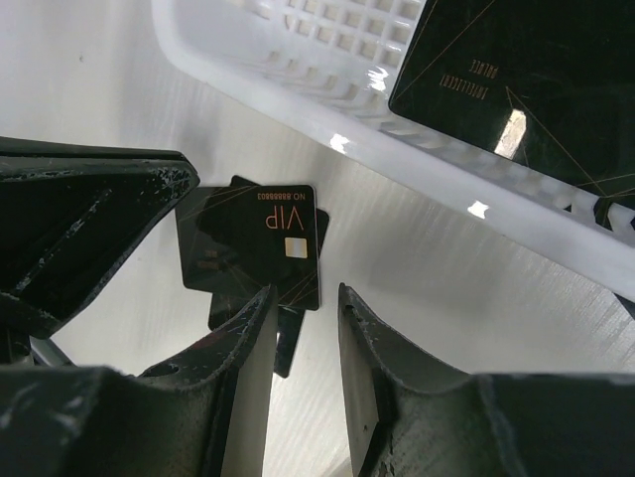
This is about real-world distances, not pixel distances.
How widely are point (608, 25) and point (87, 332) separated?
322 mm

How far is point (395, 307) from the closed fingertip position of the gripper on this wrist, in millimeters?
34

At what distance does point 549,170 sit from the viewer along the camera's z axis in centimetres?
11.0

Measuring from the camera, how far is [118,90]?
0.685 ft

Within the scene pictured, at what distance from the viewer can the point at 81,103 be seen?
22.8cm

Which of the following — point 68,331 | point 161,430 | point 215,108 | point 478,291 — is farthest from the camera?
point 68,331

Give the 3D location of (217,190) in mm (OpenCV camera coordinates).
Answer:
(-47, -24, 184)

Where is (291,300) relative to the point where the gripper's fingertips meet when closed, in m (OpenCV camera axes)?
(-0.008, 0.006, 0.025)

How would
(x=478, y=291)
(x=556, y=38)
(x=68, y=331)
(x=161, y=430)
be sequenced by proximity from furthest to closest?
(x=68, y=331) → (x=478, y=291) → (x=556, y=38) → (x=161, y=430)

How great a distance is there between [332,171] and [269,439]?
0.467 feet

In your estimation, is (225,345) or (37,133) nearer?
(225,345)

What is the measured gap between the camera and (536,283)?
12.2 cm

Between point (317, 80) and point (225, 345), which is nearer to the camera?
point (225, 345)

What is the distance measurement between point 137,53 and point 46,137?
0.363 feet

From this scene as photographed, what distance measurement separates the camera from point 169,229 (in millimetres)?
208

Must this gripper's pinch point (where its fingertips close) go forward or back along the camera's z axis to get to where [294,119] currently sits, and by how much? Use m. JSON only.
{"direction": "back", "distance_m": 0.040}

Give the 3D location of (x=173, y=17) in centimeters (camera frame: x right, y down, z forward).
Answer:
(-4.8, -7.4, 12.7)

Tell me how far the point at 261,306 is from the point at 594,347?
10.3cm

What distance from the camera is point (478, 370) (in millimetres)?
137

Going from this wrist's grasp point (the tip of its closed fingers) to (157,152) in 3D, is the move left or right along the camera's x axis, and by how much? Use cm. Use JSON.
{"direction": "left", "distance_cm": 6.4}

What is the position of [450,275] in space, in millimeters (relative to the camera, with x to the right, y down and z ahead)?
(47, 12, 136)

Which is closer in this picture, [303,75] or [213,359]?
[213,359]

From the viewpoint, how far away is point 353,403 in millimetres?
99

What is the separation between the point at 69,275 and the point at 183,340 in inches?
3.37

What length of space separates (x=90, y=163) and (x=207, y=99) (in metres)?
0.061

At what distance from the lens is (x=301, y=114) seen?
108 millimetres

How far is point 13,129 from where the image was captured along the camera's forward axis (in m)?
0.276
